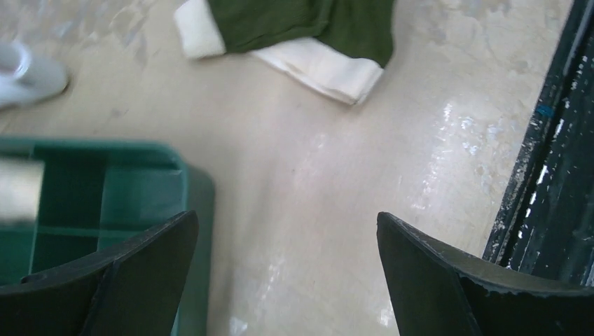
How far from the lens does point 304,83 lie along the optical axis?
11.37 inches

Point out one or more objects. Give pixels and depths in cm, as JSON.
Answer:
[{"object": "underwear", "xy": [301, 27], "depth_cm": 29.0}]

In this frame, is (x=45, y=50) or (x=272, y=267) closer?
(x=272, y=267)

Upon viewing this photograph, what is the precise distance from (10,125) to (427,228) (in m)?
0.417

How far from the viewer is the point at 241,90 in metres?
0.291

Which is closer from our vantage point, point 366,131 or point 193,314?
point 193,314

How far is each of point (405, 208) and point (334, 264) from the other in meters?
0.082

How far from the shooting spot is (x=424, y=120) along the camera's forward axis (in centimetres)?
28.0

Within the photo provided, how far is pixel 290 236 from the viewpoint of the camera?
10.85 inches

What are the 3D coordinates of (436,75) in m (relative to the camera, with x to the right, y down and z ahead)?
(0.129, -0.089, 0.284)

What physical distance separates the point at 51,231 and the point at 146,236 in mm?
176

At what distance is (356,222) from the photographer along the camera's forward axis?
274mm

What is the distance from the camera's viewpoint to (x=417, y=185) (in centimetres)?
27.5

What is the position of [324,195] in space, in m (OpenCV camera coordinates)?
(0.022, 0.024, 0.278)

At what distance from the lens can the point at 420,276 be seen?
0.095 metres

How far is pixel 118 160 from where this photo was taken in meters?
0.256

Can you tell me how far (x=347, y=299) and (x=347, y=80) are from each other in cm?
20.0
